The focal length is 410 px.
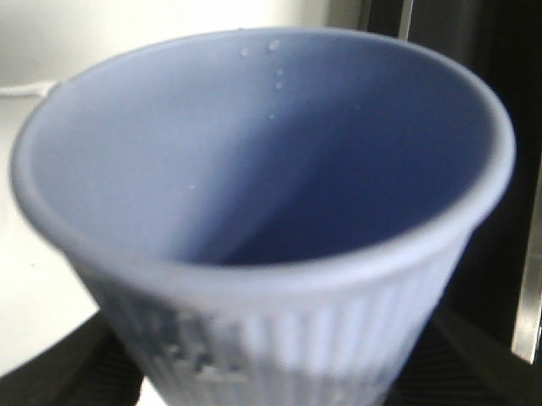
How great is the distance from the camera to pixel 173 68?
9.6 centimetres

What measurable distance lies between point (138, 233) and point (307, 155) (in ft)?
0.16

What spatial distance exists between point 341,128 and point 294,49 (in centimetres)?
2.2

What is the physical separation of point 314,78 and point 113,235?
0.06 metres

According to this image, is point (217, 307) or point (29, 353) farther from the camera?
point (29, 353)

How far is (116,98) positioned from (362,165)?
60 mm

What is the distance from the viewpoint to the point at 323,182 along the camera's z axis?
11.5 cm

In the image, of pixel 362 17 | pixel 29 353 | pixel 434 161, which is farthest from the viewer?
pixel 29 353

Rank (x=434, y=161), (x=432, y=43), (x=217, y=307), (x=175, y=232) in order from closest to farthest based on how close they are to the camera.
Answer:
(x=217, y=307) → (x=434, y=161) → (x=175, y=232) → (x=432, y=43)

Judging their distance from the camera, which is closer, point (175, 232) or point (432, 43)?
point (175, 232)

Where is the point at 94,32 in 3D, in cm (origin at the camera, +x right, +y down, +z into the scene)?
(-15.0, -13.5, 34.9)

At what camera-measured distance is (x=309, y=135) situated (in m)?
0.11

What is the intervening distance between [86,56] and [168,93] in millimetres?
300

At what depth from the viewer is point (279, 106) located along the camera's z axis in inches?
4.22

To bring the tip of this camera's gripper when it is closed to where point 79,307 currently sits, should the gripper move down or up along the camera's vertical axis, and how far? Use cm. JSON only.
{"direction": "down", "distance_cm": 6.5}

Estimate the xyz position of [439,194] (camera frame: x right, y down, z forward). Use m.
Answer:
(0.032, 0.000, 0.081)

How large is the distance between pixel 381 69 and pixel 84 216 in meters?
0.07

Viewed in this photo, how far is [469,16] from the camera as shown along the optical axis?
31.0 cm

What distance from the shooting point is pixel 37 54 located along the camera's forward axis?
35.1 cm

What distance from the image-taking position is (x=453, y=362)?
7.2 cm

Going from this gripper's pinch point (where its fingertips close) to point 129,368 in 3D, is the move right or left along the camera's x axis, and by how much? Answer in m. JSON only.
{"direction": "left", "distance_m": 0.026}

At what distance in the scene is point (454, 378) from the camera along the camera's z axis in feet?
0.22

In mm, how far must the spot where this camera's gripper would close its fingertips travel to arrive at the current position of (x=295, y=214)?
27

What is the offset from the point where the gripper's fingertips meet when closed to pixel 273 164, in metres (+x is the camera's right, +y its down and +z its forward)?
(-0.001, -0.040, 0.000)

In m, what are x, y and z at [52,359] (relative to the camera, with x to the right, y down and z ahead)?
(-0.038, 0.028, 0.071)

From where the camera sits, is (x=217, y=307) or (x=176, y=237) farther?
(x=176, y=237)

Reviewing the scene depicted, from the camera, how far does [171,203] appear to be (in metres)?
0.11
